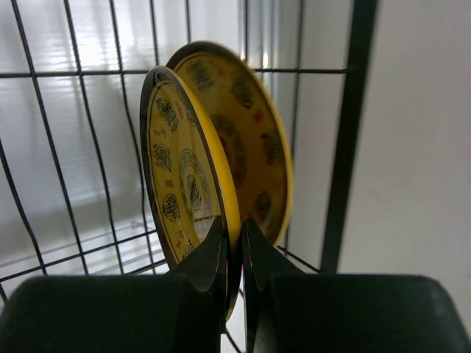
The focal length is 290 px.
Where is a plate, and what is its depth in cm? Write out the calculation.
Location: (236, 101)
Endpoints: (199, 42), (287, 223)
Apparent size = √((287 - 199)² + (223 - 42)²) = 201 px
Physical size ≈ 11.3 cm
Depth = focal length · physical size / apparent size = 290 · 11.3 / 201 = 16.3 cm
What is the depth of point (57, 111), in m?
0.20
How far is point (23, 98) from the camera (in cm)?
18.4
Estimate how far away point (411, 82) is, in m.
0.23
